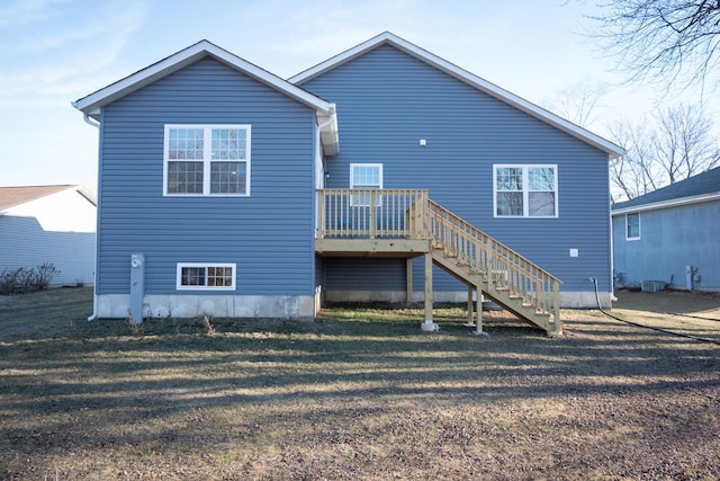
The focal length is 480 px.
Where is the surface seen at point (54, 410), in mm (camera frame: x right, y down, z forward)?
(-3176, 1766, 5016)

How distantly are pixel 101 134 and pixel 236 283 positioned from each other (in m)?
3.98

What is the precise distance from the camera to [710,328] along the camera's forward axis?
10.1 m

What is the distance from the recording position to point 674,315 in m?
12.1

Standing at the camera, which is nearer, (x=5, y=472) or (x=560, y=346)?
(x=5, y=472)

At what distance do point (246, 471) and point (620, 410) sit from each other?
3.99 meters

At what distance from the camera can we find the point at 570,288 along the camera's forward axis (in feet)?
41.6

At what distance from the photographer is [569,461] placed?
3.95m

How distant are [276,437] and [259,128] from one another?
6712 mm

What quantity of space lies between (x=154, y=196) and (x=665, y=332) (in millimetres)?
10366

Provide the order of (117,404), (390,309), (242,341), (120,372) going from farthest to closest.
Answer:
(390,309)
(242,341)
(120,372)
(117,404)

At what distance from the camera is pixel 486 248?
9.12 meters

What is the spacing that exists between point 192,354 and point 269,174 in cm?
386

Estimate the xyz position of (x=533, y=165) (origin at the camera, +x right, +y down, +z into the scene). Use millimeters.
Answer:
(4603, -1996, 12773)

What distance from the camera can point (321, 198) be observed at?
9.70 meters

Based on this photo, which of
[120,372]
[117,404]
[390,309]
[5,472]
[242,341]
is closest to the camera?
[5,472]

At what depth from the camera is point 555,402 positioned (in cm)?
544

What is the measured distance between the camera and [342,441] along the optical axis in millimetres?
4328

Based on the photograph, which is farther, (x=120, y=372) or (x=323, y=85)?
(x=323, y=85)

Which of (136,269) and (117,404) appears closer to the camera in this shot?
(117,404)

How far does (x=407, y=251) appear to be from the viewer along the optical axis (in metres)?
9.33

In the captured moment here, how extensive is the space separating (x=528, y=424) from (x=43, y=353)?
697 centimetres

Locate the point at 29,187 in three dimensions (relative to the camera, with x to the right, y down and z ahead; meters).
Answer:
(-16.81, -2.69, 24.56)
